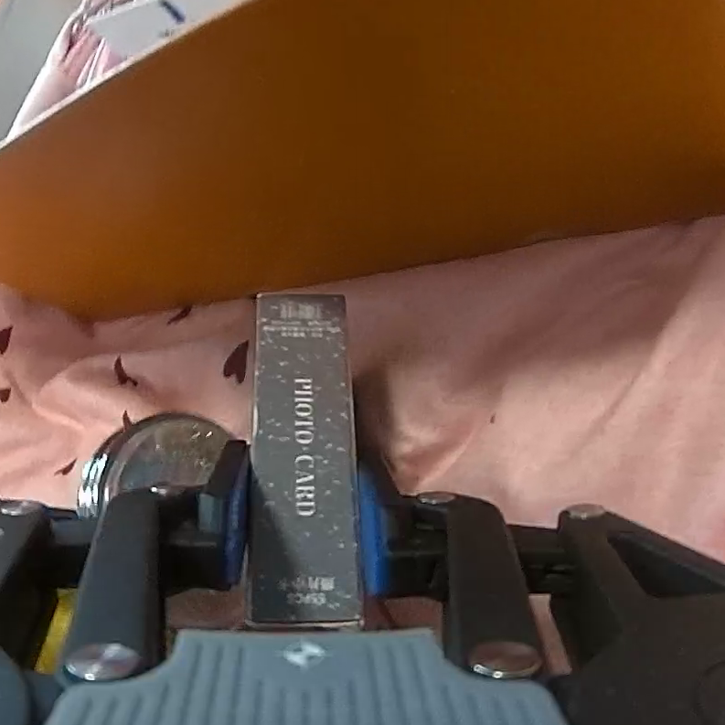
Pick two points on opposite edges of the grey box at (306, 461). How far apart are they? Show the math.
True size: about 2.0 cm
Endpoints: (251, 461), (355, 461)
Size in the image = 355 - 251 = 104 px
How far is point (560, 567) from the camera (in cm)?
7.8
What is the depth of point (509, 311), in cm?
18.6
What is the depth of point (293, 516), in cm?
12.4
